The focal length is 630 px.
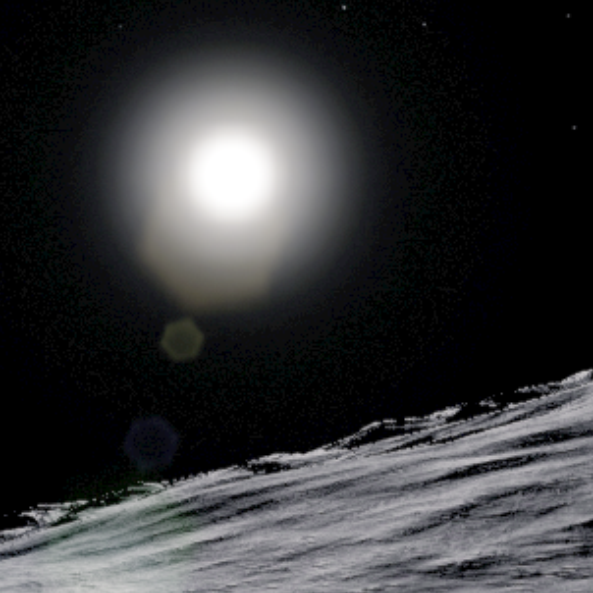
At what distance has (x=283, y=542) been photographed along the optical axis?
2083 inches

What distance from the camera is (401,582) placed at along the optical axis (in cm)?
3212

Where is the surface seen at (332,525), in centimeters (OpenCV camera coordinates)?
(298, 2151, 5647)

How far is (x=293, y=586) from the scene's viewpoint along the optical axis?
116ft

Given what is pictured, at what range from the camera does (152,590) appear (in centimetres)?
4192

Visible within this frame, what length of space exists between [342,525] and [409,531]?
35.9ft

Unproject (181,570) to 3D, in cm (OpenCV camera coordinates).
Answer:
(-969, 2357, 4927)

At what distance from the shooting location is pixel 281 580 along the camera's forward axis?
37588 mm

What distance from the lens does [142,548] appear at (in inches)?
2843

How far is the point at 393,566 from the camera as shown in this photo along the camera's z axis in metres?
35.9

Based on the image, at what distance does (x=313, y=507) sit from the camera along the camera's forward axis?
72.4 meters

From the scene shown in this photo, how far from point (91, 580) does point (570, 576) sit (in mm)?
41438

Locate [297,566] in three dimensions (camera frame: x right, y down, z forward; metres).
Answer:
(-0.08, 18.68, 41.00)

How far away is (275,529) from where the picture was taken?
2478 inches

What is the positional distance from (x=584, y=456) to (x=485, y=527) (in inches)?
1065
